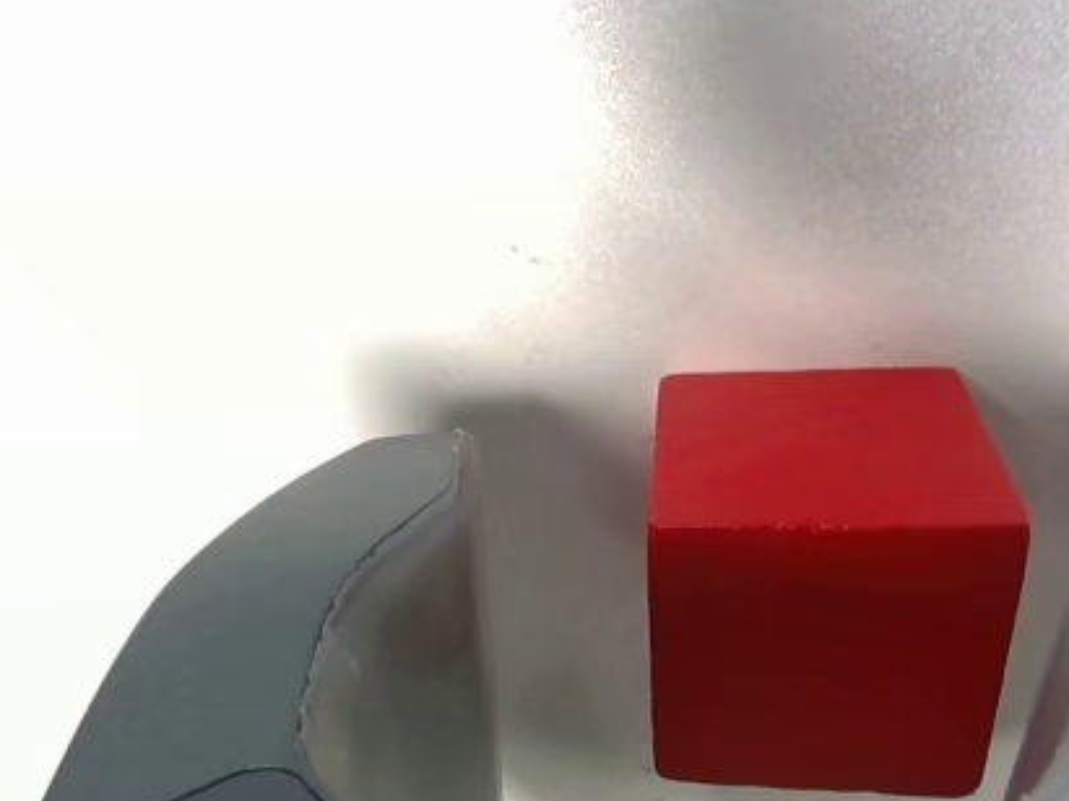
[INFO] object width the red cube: 0.039 meters
